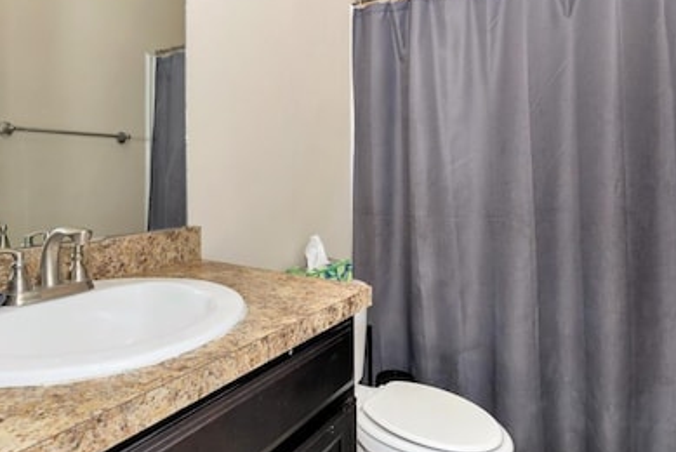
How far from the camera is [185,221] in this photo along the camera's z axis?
123 cm

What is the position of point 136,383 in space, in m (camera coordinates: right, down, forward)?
(-0.23, 0.18, 0.53)

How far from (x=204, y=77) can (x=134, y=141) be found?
0.91ft

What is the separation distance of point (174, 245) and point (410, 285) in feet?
3.26

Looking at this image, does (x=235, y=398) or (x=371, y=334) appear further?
(x=371, y=334)

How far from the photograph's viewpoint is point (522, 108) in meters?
1.57

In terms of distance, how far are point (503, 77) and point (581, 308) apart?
821mm

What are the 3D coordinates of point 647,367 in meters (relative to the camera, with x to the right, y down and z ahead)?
(0.95, 0.43, 1.48)

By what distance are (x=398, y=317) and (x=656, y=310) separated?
0.85 m

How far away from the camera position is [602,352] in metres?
1.51

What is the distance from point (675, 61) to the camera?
4.52 ft

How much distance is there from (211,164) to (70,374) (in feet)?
2.80

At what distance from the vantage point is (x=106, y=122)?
108 cm

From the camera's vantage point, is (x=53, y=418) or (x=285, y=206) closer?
(x=53, y=418)

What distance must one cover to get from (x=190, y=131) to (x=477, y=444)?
44.8 inches

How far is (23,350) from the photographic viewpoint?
749 millimetres

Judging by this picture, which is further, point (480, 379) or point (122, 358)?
point (480, 379)

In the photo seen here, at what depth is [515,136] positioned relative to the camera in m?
1.58

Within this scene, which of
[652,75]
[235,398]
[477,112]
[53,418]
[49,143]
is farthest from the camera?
[477,112]

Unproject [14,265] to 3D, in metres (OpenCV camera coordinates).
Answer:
(-0.60, 0.07, 0.83)

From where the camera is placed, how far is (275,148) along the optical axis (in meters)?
1.53

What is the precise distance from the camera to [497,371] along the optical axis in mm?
1679

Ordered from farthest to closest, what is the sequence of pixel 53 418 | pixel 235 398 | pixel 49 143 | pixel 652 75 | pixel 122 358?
pixel 652 75 > pixel 49 143 > pixel 235 398 > pixel 122 358 > pixel 53 418
